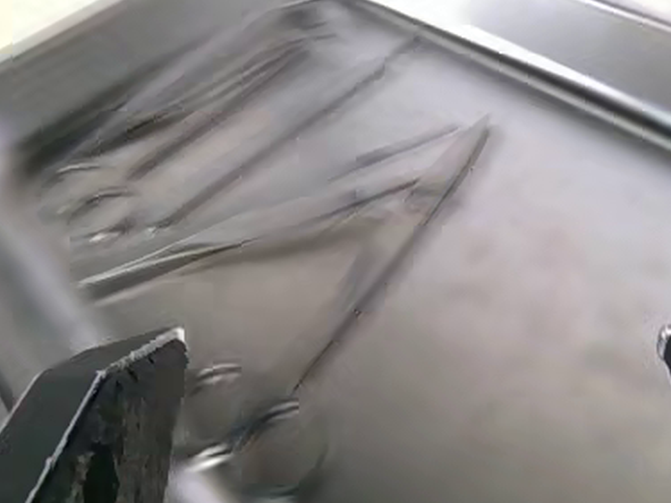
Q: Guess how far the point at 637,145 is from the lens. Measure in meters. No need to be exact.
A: about 0.20 m
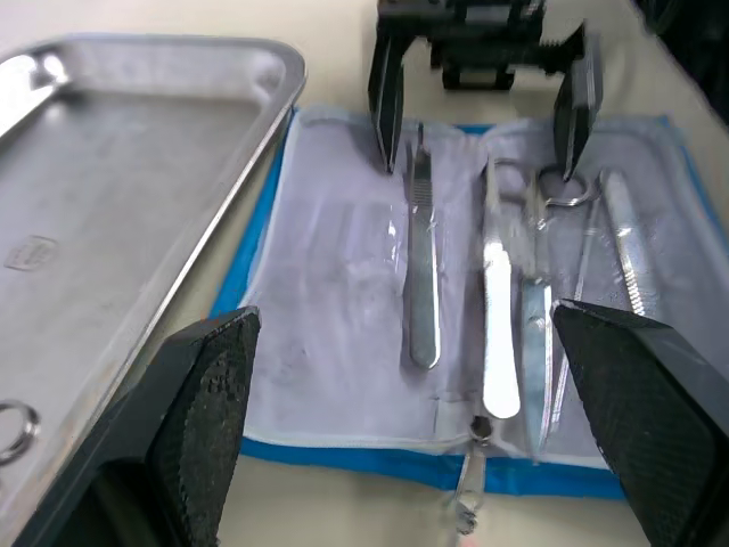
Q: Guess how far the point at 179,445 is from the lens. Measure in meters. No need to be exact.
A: about 0.06 m
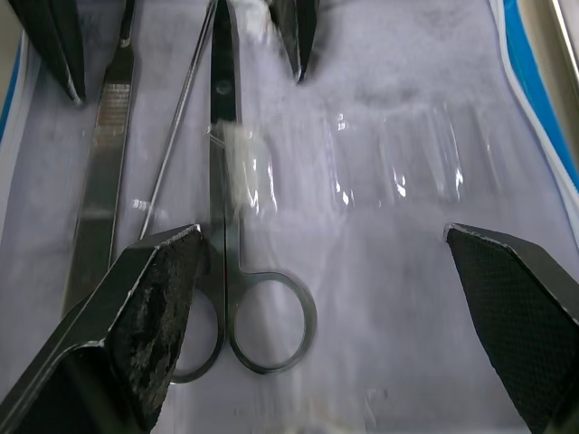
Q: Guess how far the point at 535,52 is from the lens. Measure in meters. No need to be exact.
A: about 0.13 m
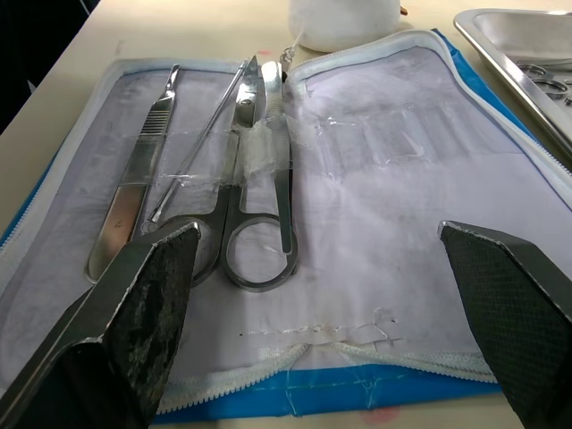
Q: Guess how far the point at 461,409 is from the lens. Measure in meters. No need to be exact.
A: about 0.07 m
